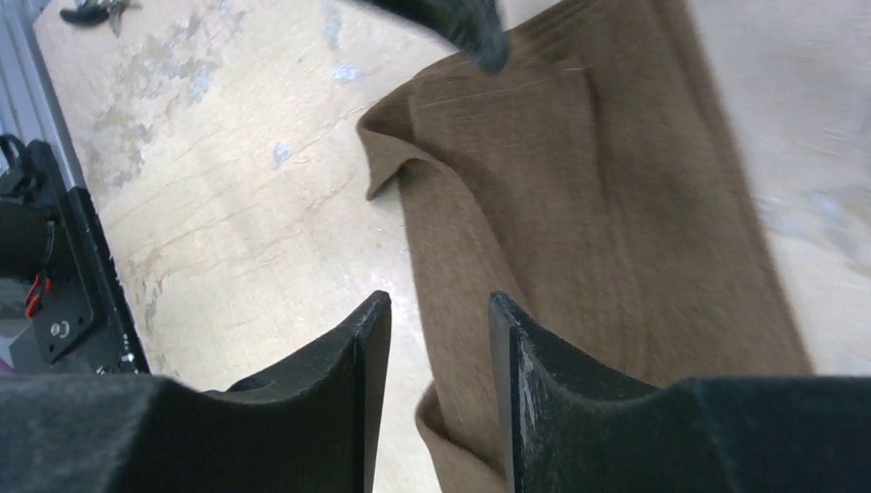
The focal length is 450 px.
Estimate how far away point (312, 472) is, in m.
0.06
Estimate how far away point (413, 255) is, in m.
0.24
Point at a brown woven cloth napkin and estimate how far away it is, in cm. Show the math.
Position in the image: (564, 163)
Edge pixels: (416, 286), (741, 174)
Size in pixels = sqrt((741 - 416)^2 + (286 - 174)^2) = 344 px
Real size: about 15.9 cm
Depth = focal length * real size / size in pixels = 450 * 15.9 / 344 = 20.8 cm
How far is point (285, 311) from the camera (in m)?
0.29
